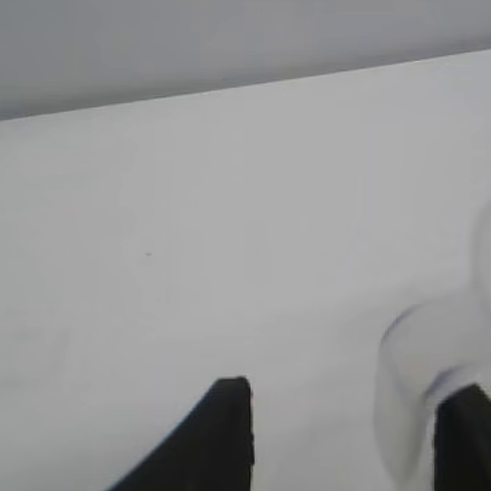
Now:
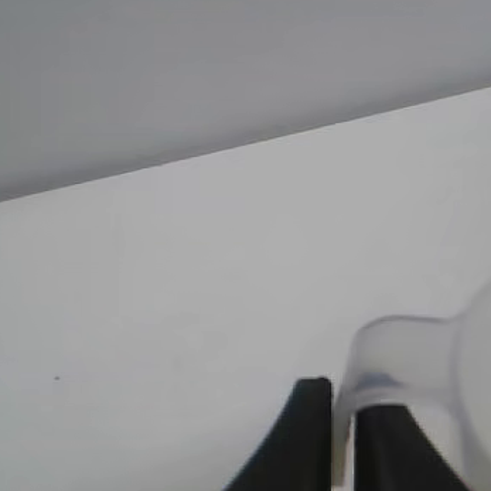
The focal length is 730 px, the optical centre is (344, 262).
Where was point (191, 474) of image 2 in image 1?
[261, 346]
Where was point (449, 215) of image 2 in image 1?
out of view
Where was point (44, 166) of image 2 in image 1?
[136, 82]
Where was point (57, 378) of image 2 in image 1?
[145, 260]
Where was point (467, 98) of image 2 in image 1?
out of view
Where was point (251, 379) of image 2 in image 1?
[316, 276]
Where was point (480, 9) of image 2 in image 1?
out of view
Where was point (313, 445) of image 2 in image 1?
on the gripper
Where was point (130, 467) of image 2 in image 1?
[208, 336]
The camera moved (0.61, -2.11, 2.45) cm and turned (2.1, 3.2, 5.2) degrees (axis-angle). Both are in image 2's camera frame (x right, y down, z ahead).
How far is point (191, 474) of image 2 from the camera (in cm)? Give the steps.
In image 1: (261, 346)
Lens distortion: small
With the camera's turn undone = (261, 346) rotated by (-2.1, -3.2, -5.2) degrees = (228, 383)
Disparity in y = 383 - 474 = -91 px
Pixels from centre = 383 - 262 = 121 px
Depth = (focal length · move down - pixels from centre · move ahead) / disparity = (730 · (-2.11) - 121 · 2.45) / (-91) = (-1540.3 - 296.45) / (-91) = -1836.75 / (-91) = 20.2 cm
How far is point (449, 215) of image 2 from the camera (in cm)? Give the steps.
In image 1: out of view, so can't triangulate
Depth by eye ≈ 29.3 cm
